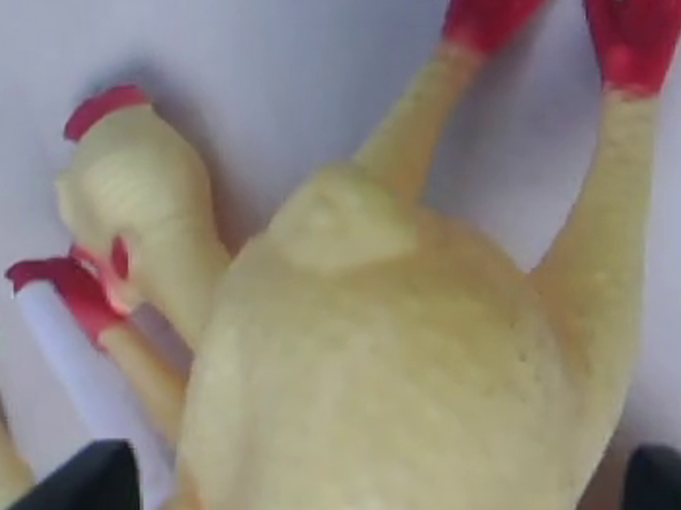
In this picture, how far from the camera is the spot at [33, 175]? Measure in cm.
Maybe 36.5 cm.
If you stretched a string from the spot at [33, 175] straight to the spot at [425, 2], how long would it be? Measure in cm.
~16.9 cm
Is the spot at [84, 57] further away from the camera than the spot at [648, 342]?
yes
